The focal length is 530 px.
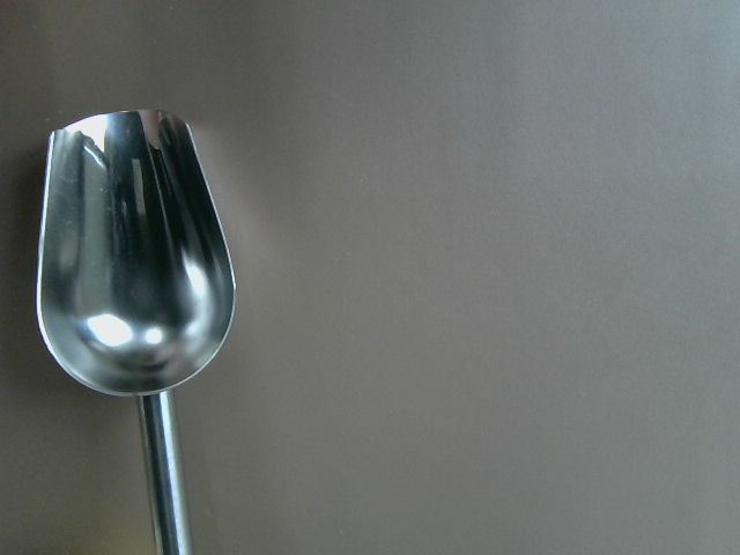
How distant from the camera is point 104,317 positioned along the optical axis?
0.277 meters

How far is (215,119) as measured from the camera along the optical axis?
0.958 ft

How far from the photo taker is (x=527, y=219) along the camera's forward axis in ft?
1.032

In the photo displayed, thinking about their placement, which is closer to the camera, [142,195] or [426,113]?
[142,195]

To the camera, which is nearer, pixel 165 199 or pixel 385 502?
pixel 165 199

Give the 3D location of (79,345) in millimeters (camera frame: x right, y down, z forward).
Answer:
(-147, 35, 268)

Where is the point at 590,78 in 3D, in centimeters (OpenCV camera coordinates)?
(12.4, -11.2, 30.3)

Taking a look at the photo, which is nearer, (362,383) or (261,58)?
(261,58)

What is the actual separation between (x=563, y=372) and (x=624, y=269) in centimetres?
7.3

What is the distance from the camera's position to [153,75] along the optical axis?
28.6 cm

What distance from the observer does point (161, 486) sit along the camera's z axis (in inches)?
10.63

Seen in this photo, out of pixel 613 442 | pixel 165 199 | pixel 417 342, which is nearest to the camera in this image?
pixel 165 199

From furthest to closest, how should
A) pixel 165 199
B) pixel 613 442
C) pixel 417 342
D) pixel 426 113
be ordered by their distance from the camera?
pixel 613 442, pixel 417 342, pixel 426 113, pixel 165 199

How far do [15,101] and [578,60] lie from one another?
30.8 cm

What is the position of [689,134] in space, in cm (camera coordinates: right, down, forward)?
(18.7, -8.3, 31.3)

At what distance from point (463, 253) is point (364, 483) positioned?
15.6 cm

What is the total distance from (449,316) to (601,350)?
0.327ft

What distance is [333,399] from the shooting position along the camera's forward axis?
1.064 ft

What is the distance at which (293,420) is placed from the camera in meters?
0.325

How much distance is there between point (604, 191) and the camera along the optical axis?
1.034 ft

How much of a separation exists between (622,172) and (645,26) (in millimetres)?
82

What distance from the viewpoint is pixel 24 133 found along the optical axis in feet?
0.937

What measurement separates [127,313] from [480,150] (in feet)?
0.697
